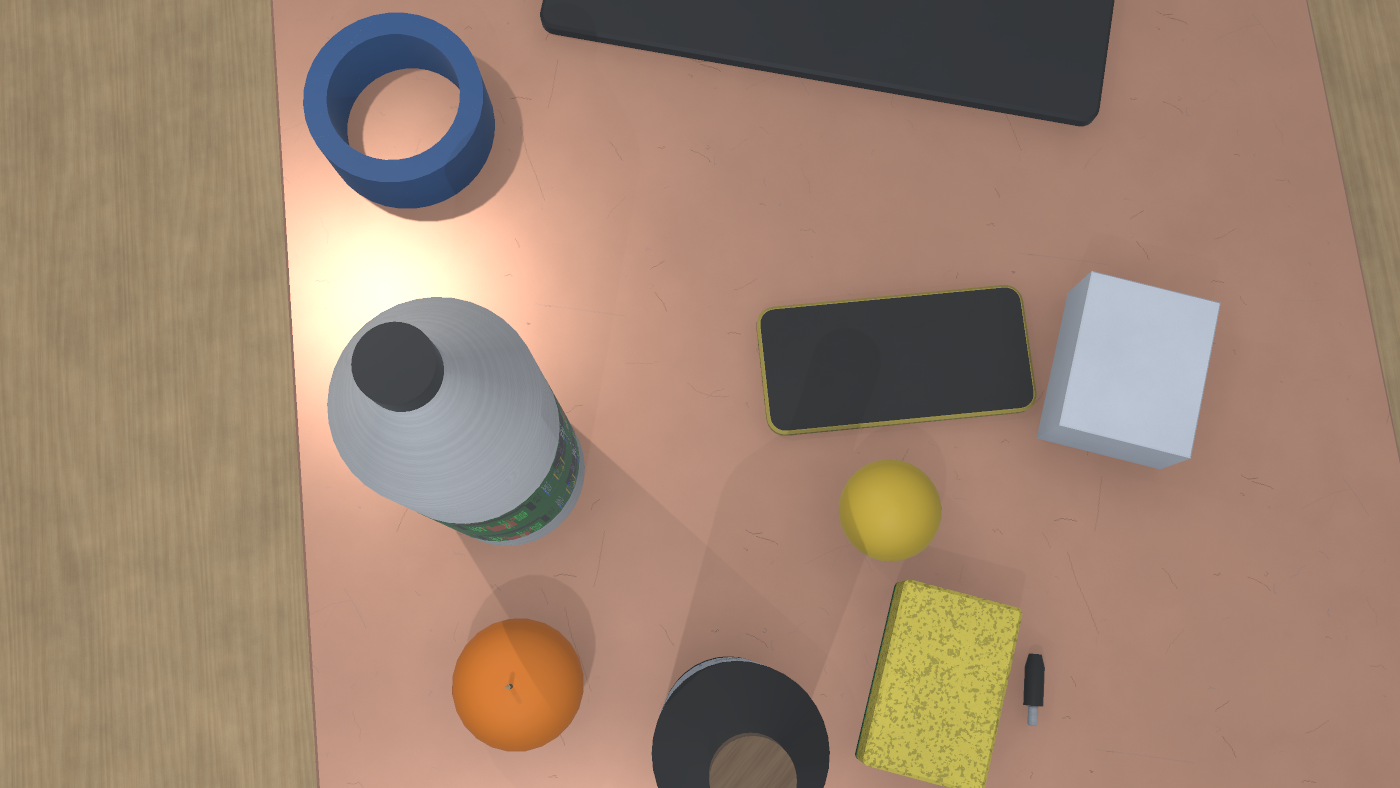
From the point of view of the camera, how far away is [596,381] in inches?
31.37

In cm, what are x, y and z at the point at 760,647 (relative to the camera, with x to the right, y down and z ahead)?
(3.4, 14.4, 77.0)

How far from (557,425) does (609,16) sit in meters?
0.31

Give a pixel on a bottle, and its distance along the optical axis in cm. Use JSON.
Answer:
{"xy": [455, 422], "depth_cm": 51.5}

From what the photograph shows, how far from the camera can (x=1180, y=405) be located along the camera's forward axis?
745 mm

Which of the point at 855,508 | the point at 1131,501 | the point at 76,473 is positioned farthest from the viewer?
the point at 76,473

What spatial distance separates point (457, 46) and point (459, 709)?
37.2 cm

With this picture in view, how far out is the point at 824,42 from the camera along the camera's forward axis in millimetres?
822

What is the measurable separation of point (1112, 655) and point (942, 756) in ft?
0.41

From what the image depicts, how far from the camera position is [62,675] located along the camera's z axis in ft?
4.56

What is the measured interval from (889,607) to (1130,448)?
0.527 feet

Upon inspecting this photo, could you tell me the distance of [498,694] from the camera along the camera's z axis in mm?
702

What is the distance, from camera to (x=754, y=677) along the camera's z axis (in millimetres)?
572

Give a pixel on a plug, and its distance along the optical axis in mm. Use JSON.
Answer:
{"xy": [1034, 686], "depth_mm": 757}

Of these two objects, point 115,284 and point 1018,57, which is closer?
point 1018,57

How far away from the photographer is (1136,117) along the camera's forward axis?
2.717 feet

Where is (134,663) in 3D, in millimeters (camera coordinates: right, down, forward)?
(-579, 276, 1393)

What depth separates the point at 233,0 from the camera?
1.52 metres

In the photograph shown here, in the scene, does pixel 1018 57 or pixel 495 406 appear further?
pixel 1018 57
